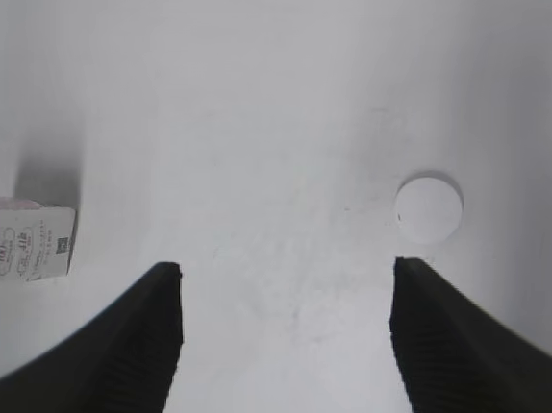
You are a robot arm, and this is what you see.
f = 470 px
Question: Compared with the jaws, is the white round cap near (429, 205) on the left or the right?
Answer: It's right for the white round cap near (429, 205).

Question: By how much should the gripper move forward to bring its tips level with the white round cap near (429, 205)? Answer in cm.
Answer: About 15.0 cm.

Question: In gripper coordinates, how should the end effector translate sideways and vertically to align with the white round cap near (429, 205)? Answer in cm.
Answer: It's 8.7 cm right and 4.6 cm down in the gripper's frame.

